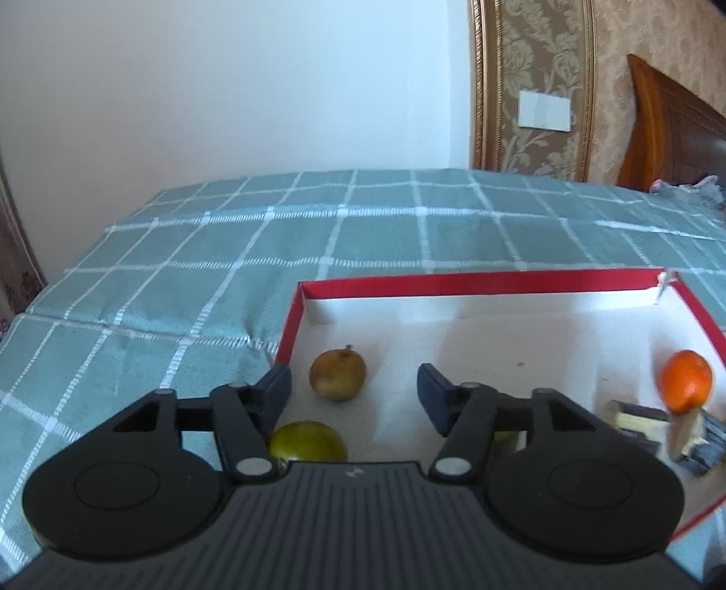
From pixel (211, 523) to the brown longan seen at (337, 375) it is 12.9 centimetres.
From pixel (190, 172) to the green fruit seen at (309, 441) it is 73.6 centimetres.
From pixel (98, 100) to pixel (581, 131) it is 120.6 centimetres.
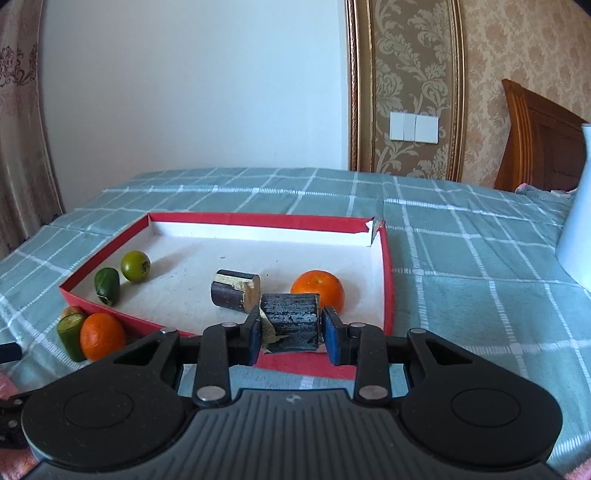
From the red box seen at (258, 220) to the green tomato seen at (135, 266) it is 15.6 centimetres.
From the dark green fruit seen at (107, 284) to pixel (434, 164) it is 92.5 centimetres.
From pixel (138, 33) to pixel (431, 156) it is 110.6 centimetres.
